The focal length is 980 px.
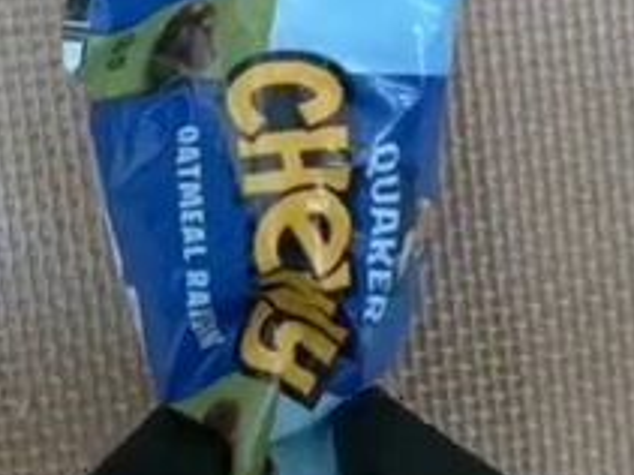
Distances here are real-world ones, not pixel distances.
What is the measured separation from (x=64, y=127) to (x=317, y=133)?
1.28 inches

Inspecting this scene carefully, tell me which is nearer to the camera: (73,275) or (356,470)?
(356,470)

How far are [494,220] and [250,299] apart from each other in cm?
3.7

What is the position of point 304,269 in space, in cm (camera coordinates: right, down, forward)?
(-0.1, 0.3, 8.8)

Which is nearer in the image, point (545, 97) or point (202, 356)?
point (202, 356)

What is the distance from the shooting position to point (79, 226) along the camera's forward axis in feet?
0.348

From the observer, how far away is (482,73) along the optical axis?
0.369ft

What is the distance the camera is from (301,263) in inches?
3.47

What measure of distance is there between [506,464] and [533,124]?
0.127 ft

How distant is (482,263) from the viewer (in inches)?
4.46

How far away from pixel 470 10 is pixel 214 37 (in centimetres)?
3.6

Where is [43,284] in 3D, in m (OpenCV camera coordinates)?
(-0.031, 0.005, 0.106)

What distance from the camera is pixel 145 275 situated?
8.8cm

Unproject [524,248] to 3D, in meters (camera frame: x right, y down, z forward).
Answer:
(0.023, 0.001, 0.114)

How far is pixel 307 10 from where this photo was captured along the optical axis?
0.089 meters

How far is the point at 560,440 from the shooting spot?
0.380ft

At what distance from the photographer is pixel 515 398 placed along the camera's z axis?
0.115 metres

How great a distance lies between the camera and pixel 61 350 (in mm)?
106

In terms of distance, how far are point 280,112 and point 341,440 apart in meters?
0.030

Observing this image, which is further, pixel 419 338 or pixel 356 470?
pixel 419 338
